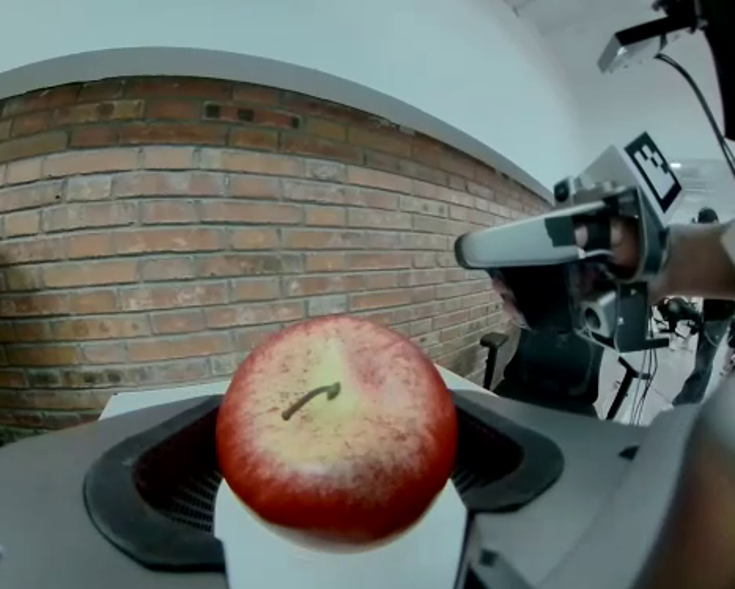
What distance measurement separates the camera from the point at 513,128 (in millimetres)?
806

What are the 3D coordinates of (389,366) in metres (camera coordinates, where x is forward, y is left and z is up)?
(0.065, -0.006, -0.020)

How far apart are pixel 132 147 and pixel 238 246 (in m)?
0.312

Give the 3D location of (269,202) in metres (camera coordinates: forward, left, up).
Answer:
(0.480, 0.215, 0.207)

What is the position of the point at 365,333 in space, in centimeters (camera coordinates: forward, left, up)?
(7.3, 0.0, -1.2)

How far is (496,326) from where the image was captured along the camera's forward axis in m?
1.207

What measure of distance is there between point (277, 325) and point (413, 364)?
526mm

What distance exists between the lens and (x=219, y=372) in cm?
47.2

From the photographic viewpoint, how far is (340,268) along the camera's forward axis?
2.008 ft

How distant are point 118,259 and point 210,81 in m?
0.429

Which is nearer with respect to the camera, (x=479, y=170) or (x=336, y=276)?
(x=336, y=276)

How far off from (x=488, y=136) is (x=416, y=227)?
429 mm

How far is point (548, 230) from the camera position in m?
0.126

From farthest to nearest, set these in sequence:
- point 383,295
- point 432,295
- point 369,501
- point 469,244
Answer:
point 432,295, point 383,295, point 469,244, point 369,501

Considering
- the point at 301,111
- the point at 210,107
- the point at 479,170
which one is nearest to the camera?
the point at 210,107

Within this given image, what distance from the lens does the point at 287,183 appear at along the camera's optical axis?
494 mm

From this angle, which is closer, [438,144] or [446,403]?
[446,403]

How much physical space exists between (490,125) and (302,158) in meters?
0.679

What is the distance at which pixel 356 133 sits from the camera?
1.856 ft

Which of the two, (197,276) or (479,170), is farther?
(479,170)

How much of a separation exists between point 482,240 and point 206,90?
60.6 centimetres

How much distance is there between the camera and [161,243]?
14.34 inches

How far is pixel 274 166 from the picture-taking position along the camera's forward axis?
1.539 feet
